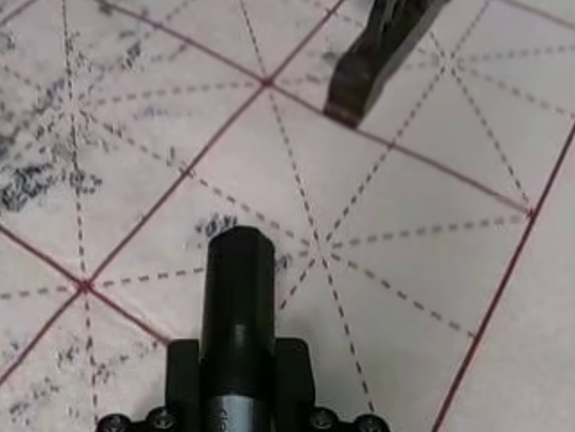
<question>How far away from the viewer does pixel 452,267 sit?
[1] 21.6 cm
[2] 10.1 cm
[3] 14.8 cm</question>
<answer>[1] 21.6 cm</answer>
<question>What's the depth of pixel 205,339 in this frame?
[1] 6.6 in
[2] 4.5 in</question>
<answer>[1] 6.6 in</answer>
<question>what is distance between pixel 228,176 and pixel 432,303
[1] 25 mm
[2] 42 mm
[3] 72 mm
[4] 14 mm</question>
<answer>[3] 72 mm</answer>
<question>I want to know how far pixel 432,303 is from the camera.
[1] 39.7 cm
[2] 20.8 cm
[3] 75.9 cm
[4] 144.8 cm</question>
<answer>[2] 20.8 cm</answer>
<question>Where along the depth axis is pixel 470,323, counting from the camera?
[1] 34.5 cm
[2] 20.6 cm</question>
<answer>[2] 20.6 cm</answer>
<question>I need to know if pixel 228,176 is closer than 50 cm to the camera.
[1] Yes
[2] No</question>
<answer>[1] Yes</answer>
